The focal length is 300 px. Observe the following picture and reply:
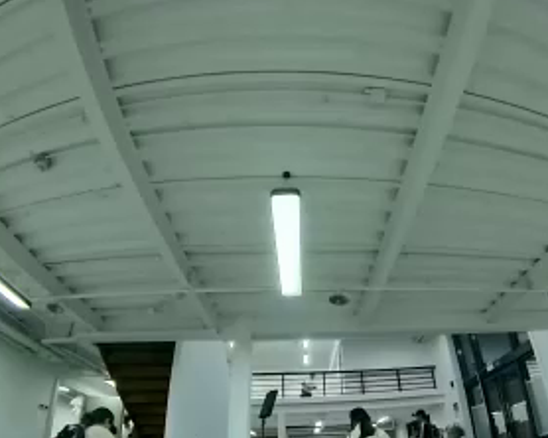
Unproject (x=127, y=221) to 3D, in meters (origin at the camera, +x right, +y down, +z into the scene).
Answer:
(-1.255, -0.026, 2.584)

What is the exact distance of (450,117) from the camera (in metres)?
1.610

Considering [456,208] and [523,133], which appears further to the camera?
[456,208]

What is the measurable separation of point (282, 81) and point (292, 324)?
2.724m

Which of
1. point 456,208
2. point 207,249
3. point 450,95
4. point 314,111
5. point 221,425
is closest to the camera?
point 450,95

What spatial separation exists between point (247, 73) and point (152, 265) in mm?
2055

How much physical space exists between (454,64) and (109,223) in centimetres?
273.3

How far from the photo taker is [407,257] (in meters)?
2.756

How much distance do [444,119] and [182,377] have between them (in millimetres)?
3766

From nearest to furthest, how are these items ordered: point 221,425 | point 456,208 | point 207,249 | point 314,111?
point 314,111 → point 456,208 → point 207,249 → point 221,425

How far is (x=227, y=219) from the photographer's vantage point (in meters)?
2.548

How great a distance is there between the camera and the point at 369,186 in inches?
87.32

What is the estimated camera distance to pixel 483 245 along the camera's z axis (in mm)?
2538

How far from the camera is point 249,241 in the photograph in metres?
2.726

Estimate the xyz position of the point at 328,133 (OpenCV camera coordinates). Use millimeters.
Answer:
(329, -554, 1960)

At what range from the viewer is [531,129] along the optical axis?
1.685m

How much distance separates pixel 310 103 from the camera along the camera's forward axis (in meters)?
1.843

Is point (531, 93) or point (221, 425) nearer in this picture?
point (531, 93)

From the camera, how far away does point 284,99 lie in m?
1.838

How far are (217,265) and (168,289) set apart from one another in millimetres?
599

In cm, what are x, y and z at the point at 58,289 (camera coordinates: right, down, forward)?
(-250.8, 62.1, 314.0)

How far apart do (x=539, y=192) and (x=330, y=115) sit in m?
1.853

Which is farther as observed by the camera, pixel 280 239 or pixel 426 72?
pixel 280 239
